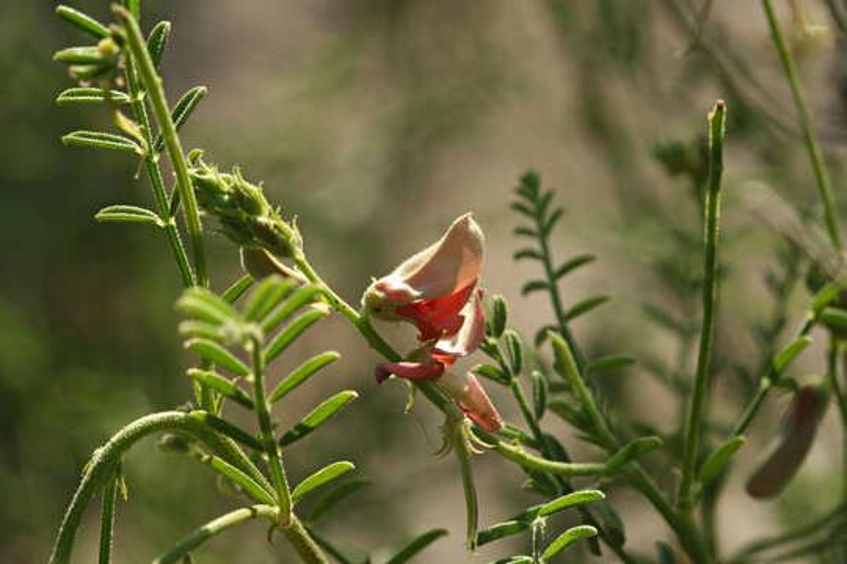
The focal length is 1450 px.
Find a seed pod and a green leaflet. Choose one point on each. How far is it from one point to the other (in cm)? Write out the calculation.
Seed pod: at (789, 444), depth ≈ 15.9 cm
Green leaflet: at (317, 417), depth ≈ 13.0 cm
Difference in the image plane ≈ 5.0 cm
Depth difference = 15.9 - 13.0 = 2.9 cm
Straight-line distance = √(difference in the image plane² + depth difference²) = √(5.0² + 2.9²) = 5.8 cm
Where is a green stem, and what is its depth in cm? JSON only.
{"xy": [708, 310], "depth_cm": 13.7}
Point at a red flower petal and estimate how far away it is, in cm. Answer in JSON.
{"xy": [438, 314], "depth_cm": 13.6}
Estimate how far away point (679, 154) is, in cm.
19.1
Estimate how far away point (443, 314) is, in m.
0.136
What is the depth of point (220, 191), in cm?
13.0
